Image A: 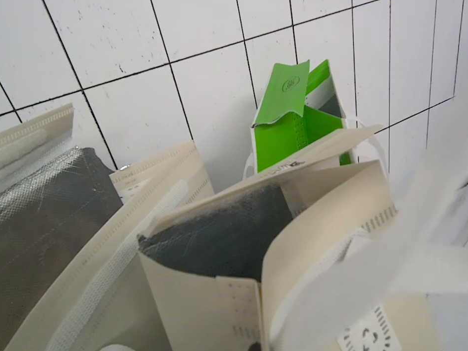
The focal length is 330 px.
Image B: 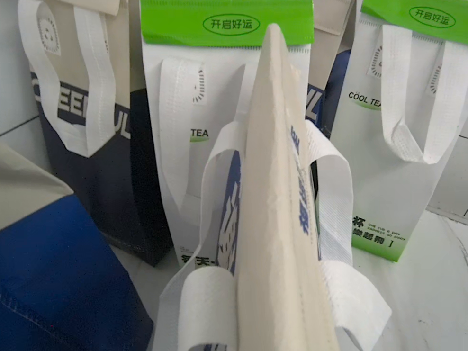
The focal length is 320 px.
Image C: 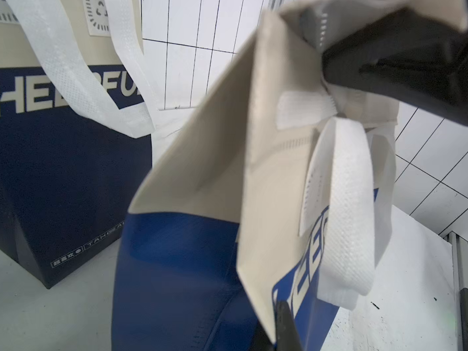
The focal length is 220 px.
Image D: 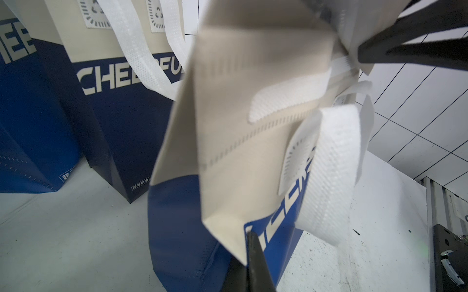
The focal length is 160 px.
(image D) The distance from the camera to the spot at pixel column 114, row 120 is 0.170 m.
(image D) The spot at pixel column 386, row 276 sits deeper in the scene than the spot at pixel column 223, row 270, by 0.172 m.
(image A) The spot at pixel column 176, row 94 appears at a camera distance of 0.326 m.
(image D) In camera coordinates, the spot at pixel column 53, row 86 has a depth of 0.177 m.
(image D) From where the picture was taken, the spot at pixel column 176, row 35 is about 0.176 m away.
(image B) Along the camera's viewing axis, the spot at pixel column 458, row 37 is 0.237 m out.
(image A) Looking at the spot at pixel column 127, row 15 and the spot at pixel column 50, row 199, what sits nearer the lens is the spot at pixel column 50, row 199.
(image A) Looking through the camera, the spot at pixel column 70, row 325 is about 0.125 m away.
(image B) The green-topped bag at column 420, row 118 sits 0.269 m from the camera.
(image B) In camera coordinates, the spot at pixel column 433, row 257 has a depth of 0.369 m.
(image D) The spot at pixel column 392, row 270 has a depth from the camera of 0.268 m.
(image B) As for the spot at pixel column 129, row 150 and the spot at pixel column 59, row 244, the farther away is the spot at pixel column 129, row 150.
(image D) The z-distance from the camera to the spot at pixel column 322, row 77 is 0.080 m.
